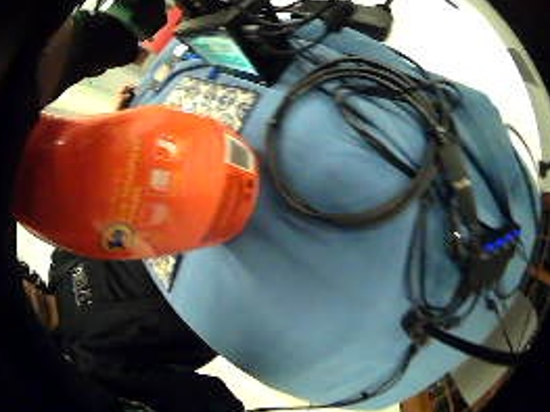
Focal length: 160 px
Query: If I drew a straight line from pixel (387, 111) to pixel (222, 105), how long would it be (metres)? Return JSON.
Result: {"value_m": 0.191}
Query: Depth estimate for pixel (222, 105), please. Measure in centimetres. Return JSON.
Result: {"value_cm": 18.5}
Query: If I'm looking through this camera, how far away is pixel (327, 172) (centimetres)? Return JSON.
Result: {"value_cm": 13.5}
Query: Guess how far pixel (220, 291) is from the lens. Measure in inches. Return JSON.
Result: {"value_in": 7.3}
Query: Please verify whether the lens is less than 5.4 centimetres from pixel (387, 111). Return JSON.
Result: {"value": false}
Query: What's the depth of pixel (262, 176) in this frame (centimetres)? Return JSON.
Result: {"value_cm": 16.4}
